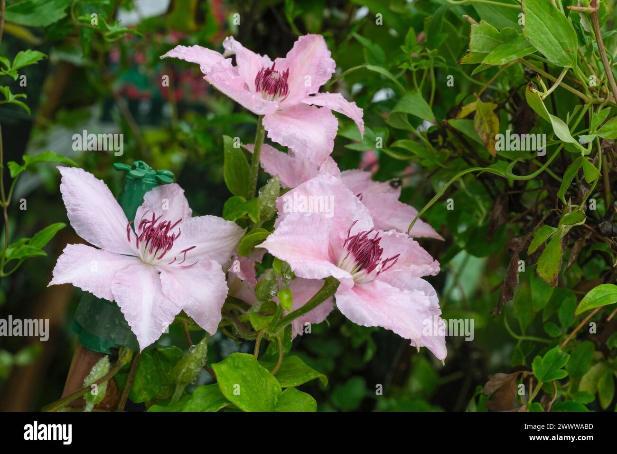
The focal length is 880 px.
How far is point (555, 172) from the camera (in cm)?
62.2
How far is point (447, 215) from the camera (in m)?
0.721
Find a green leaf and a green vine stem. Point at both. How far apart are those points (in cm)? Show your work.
Green leaf: pixel (247, 383), depth ≈ 53.8 cm
Green vine stem: pixel (87, 388), depth ≈ 54.7 cm
Offset in the image plane ≈ 10.0 cm
Depth offset = 54.7 - 53.8 = 0.9 cm
Total distance = √(offset in the image plane² + depth offset²) = √(10.0² + 0.9²) = 10.0 cm
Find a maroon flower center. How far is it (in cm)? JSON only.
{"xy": [156, 239], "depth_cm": 53.9}
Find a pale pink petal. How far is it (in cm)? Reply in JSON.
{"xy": [394, 313], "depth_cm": 52.2}
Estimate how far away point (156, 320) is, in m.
0.512
